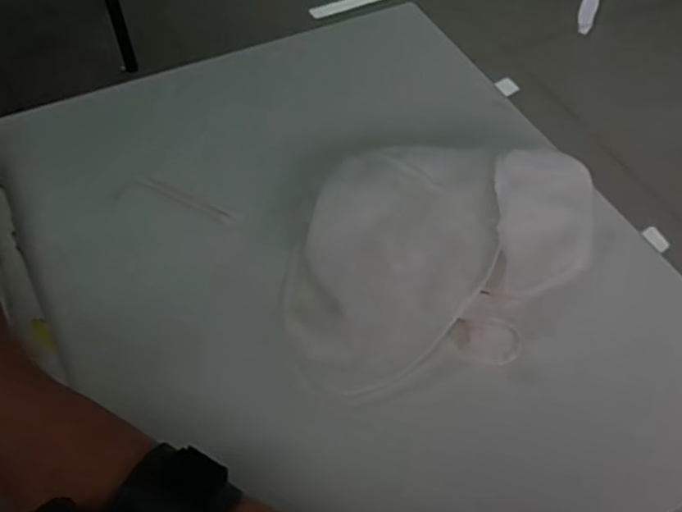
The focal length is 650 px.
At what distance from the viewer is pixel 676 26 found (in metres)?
2.480

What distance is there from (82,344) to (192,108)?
0.645ft

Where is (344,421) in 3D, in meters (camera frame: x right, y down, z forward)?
(0.002, 0.079, 0.308)

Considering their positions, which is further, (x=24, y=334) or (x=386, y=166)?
(x=386, y=166)

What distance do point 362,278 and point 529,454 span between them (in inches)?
4.56

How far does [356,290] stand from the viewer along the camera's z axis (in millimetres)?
324

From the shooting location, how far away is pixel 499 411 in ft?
1.039

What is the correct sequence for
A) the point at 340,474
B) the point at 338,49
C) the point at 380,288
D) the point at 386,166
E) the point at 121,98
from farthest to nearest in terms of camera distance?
the point at 338,49, the point at 121,98, the point at 386,166, the point at 380,288, the point at 340,474

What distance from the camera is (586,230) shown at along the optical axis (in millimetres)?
366

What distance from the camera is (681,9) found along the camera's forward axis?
2.455 m

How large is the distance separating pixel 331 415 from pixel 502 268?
4.69 inches

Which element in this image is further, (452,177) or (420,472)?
(452,177)

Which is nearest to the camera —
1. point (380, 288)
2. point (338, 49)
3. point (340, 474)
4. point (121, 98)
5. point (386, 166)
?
point (340, 474)

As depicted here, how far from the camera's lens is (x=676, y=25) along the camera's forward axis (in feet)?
8.146

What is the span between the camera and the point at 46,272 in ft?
1.185

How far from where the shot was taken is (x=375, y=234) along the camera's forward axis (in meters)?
0.336

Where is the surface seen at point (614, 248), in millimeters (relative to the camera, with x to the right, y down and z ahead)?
(158, -4, 373)

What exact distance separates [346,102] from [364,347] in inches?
8.55

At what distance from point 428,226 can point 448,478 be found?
127mm

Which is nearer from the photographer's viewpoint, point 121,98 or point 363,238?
point 363,238

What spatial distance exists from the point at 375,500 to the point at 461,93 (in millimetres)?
288

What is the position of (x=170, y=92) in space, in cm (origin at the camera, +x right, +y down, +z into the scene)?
(-11.9, -11.4, 45.1)

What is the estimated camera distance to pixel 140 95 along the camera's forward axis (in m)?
0.441
